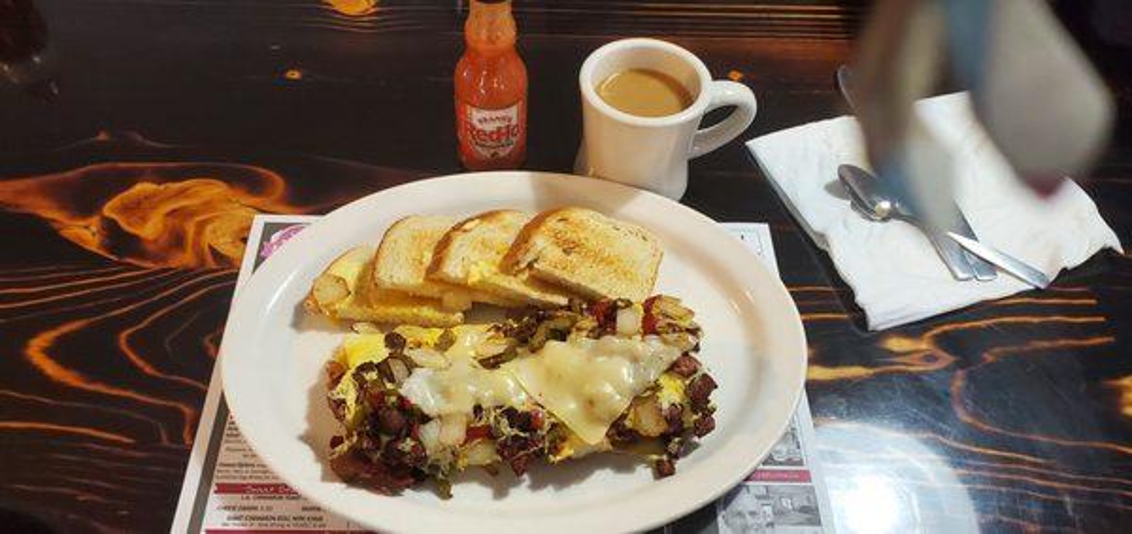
Measured from the camera, is the spot at pixel (578, 357) farther than the white coffee mug? No.
The metal knife at (938, 240) — depth? In cm, please. Roughly is fine. Just the number. 62
how far is the mug handle at (729, 123) from the toasted bread slice at (587, 253) in real life
In cm, please. Roughly is fine. Just the number. 13
What's the depth of the mug handle in this frame? In cm, please. Roughly is fine. Just the number. 65
